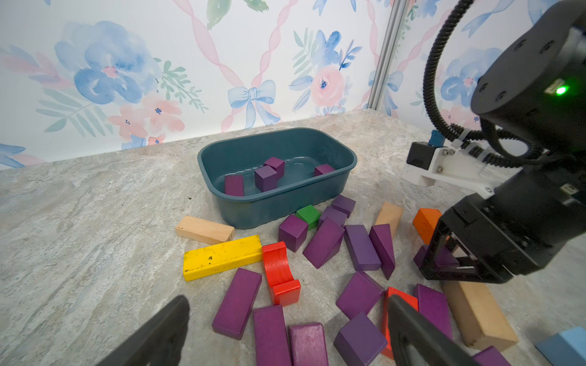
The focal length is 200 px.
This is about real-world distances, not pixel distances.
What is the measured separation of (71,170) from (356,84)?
809 mm

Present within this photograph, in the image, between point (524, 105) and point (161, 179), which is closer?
point (524, 105)

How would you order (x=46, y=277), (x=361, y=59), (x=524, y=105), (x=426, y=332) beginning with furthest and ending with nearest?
(x=361, y=59) > (x=46, y=277) > (x=524, y=105) > (x=426, y=332)

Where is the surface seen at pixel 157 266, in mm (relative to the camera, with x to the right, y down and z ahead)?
(-157, 90, 244)

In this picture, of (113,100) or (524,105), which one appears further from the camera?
(113,100)

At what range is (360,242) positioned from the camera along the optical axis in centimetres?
26.9

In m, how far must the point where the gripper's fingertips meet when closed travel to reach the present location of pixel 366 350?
0.122

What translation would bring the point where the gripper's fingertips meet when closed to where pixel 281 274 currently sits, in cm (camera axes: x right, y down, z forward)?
(-0.9, 4.4, 13.7)

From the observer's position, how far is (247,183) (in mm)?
373

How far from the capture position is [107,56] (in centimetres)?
39.3

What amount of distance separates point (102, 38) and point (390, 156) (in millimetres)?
628

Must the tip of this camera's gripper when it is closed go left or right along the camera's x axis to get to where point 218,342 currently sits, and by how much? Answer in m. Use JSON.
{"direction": "left", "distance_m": 0.066}

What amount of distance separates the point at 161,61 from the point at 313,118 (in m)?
0.457

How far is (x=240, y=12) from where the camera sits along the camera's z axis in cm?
46.8

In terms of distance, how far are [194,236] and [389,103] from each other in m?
0.801

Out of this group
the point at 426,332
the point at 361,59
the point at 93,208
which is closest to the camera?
the point at 426,332

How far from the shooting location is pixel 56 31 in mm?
348

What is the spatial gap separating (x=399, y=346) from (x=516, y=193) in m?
0.156

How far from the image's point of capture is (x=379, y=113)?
73.0 centimetres

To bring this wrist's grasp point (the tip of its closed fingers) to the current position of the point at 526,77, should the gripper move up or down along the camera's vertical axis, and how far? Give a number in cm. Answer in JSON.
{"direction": "up", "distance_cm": 10.5}

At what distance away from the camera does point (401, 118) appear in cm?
75.6

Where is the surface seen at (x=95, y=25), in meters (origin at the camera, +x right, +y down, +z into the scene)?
(-0.347, -0.270, 0.368)

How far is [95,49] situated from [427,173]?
0.584 metres

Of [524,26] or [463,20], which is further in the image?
[463,20]

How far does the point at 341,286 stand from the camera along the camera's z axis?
0.238 m

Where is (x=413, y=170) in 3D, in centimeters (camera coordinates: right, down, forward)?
(14.9, -1.7, 24.6)

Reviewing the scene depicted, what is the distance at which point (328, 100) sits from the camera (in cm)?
71.3
